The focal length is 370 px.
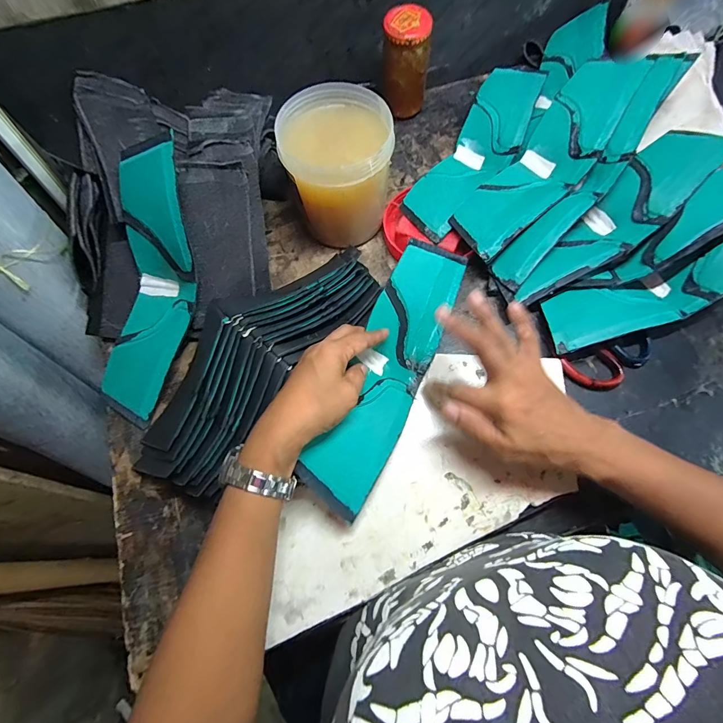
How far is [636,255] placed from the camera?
429 millimetres

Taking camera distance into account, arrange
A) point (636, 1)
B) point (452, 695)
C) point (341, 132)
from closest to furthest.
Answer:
point (452, 695) < point (341, 132) < point (636, 1)

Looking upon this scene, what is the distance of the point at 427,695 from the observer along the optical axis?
18.0 centimetres

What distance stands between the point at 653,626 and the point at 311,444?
0.24 meters

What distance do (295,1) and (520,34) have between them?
0.35 m

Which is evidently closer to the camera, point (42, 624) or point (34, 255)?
point (34, 255)

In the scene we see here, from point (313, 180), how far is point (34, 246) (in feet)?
0.98

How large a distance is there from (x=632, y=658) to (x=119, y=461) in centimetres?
43.4

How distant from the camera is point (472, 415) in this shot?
308 mm

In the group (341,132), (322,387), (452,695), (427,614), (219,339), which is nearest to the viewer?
(452,695)

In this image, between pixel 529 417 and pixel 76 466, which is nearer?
pixel 529 417

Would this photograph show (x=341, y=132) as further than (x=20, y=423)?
No

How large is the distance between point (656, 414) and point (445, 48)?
58.9 centimetres

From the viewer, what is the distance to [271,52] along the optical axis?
0.50 meters

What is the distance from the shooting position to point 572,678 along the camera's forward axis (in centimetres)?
17.3

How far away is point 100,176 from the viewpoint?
39.7cm

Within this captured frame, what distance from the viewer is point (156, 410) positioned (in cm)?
40.6

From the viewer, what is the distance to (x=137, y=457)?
39.0 cm

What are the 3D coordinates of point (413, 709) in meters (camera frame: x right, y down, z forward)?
(0.024, 0.164, 0.178)

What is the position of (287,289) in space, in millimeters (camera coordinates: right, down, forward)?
(-90, -89, 455)

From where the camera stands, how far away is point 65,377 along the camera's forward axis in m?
0.48

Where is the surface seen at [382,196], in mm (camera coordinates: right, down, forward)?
(25, -197, 439)

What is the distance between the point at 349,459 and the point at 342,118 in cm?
35.9
